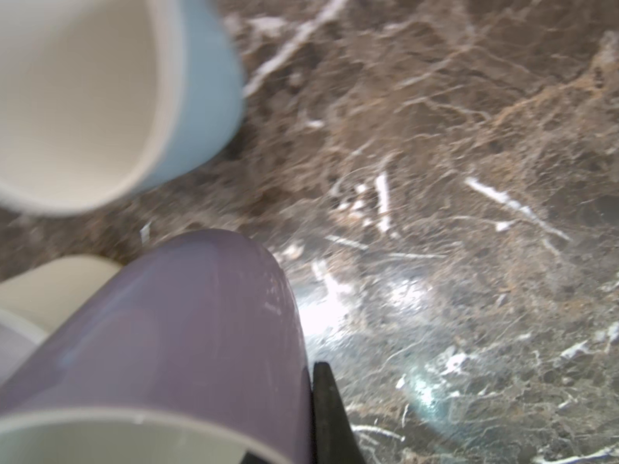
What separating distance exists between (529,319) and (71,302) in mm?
311

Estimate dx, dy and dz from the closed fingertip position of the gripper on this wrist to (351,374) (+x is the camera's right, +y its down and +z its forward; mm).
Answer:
(40, 66, 133)

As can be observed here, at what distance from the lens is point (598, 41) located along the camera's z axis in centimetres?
14.3

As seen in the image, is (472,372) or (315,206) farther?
(472,372)

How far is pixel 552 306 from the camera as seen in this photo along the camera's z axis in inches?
7.82

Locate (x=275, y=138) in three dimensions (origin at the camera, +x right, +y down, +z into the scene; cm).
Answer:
(-2.2, -5.6, 16.5)

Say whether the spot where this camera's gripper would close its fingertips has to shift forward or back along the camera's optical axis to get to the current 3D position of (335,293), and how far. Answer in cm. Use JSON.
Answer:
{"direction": "forward", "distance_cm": 10.7}

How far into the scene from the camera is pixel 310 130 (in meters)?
0.163

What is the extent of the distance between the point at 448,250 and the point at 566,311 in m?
0.104

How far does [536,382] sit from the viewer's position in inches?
8.78

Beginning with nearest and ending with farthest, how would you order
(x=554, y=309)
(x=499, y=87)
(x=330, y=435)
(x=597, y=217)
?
1. (x=330, y=435)
2. (x=499, y=87)
3. (x=597, y=217)
4. (x=554, y=309)

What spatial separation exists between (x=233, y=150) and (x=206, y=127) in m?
0.080

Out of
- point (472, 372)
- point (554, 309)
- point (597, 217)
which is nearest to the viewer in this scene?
point (597, 217)

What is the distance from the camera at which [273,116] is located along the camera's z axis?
16.1 cm

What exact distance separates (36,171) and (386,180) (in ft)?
0.543

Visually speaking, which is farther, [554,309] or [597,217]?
[554,309]

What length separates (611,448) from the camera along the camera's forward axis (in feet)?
0.805

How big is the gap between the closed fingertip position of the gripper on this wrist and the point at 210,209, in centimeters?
12.8

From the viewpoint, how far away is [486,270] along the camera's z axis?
0.625 feet

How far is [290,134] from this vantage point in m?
0.164

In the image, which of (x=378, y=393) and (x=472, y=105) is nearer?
(x=472, y=105)

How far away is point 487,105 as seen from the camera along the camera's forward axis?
15.5 centimetres

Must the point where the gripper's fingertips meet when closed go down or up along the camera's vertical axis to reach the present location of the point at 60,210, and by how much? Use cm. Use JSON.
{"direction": "up", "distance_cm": 5.6}

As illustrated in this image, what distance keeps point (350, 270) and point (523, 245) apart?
4.70 inches

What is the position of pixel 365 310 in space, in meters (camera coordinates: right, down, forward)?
(0.044, 0.058, 0.206)

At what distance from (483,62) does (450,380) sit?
0.732ft

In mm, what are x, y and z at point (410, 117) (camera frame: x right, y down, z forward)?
(61, -65, 159)
